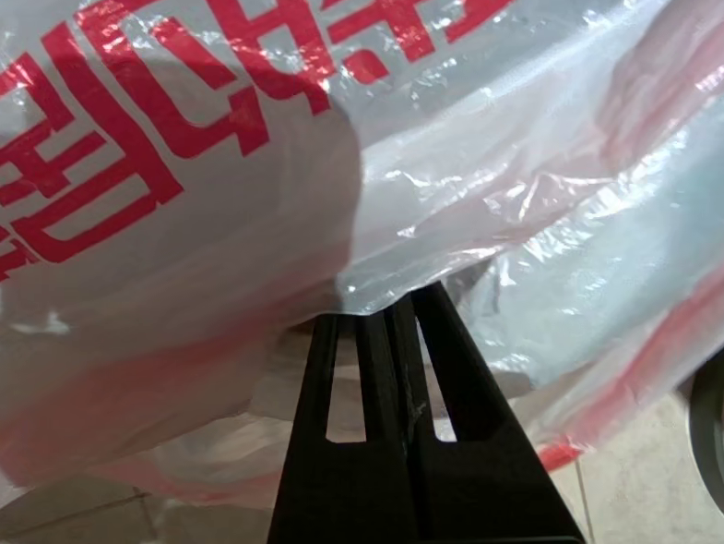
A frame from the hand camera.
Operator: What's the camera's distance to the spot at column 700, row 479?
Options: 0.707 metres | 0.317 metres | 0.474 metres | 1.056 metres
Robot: 0.474 metres
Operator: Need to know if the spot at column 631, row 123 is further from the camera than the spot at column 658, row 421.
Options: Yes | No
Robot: No
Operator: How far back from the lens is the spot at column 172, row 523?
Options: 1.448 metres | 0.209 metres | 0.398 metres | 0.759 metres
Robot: 0.398 metres
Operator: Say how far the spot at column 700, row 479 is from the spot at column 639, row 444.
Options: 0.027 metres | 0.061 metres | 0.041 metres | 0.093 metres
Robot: 0.061 metres
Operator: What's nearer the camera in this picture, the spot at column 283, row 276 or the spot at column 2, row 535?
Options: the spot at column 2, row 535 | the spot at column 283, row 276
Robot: the spot at column 283, row 276
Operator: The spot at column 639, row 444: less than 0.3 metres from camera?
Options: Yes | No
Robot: No
